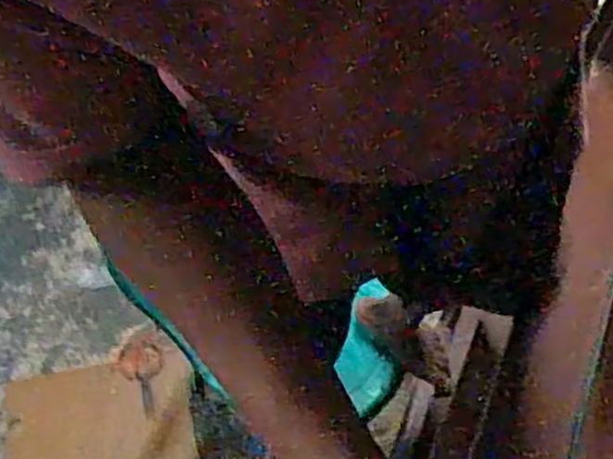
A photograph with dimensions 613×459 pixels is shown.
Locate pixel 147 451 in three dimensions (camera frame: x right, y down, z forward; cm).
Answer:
(-34.6, 48.3, 157.6)

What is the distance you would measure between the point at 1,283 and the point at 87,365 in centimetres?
28.6

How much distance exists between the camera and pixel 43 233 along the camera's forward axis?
5.850 ft

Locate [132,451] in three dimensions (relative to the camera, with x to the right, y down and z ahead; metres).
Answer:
(-0.379, 0.483, 1.575)

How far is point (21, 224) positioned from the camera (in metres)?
1.779

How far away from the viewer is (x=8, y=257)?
5.725 ft

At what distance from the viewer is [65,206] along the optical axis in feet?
5.956

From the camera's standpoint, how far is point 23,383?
1.629 metres

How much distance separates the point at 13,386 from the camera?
5.319ft

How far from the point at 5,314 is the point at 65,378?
21.3 centimetres

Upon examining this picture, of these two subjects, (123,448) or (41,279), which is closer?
(123,448)

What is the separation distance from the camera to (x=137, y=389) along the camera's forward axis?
1.645 m

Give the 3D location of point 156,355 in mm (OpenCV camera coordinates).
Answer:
(-348, 292, 1681)

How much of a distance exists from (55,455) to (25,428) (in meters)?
0.094

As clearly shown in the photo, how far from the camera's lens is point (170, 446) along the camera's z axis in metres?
1.581

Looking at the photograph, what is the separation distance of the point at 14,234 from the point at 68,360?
0.351 m

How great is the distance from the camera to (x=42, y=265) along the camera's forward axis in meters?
1.760

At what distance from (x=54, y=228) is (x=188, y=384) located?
52.5 cm

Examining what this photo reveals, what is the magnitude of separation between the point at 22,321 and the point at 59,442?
0.304 metres
